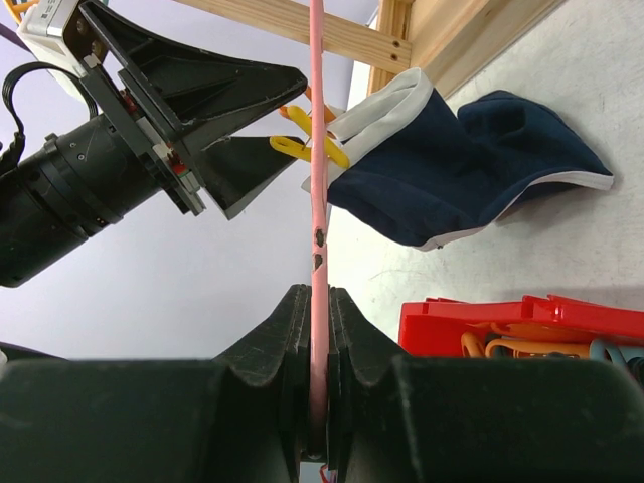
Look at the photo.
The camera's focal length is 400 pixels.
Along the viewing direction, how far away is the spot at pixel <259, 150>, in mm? 297 mm
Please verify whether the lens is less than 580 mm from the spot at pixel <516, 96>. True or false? True
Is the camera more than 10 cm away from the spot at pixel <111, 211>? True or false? True
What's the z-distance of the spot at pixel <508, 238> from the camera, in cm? 30.9 cm
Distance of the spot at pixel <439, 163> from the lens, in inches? 10.7 in
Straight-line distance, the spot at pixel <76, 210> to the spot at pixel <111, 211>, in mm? 18 mm
